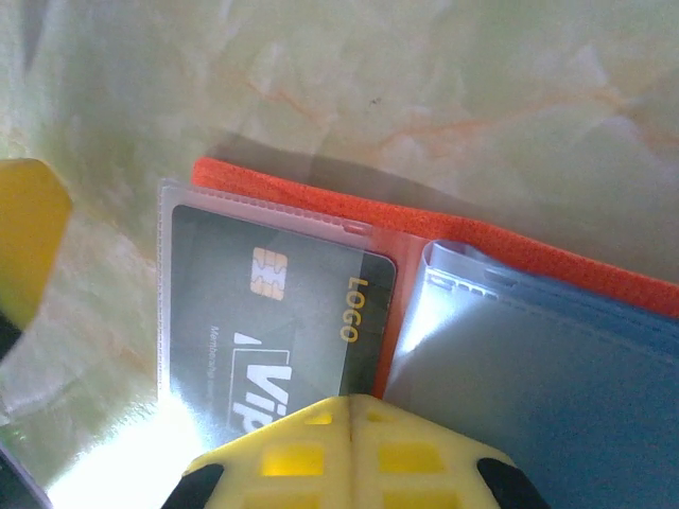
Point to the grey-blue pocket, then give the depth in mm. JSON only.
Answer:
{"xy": [530, 371], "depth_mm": 74}

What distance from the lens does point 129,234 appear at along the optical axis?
0.463ft

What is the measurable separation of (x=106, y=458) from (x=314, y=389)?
6.00 inches

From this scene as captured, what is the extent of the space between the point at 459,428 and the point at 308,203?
58mm

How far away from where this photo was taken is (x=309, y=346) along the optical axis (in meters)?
0.10

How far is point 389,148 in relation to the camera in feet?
0.28

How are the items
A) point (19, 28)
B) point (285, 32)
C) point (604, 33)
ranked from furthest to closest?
point (19, 28) > point (285, 32) > point (604, 33)

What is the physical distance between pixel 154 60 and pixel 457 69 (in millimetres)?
88

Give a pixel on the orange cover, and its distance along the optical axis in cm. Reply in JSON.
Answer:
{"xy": [318, 196], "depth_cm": 9.3}

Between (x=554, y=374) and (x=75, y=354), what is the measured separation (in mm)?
196

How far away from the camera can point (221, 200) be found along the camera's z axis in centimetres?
9.7

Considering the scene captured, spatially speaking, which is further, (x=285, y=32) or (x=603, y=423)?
(x=285, y=32)

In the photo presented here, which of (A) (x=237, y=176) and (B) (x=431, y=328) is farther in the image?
(A) (x=237, y=176)

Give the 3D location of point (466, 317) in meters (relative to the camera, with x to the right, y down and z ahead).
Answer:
(0.023, 0.012, 0.077)

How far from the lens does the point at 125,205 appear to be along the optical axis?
0.456ft

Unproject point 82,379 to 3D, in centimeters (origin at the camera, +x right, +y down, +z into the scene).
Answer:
(-11.9, 5.6, 18.6)

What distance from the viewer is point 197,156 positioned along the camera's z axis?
0.12 meters

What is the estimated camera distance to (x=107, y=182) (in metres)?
0.14

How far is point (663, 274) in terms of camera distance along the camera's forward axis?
0.07 meters
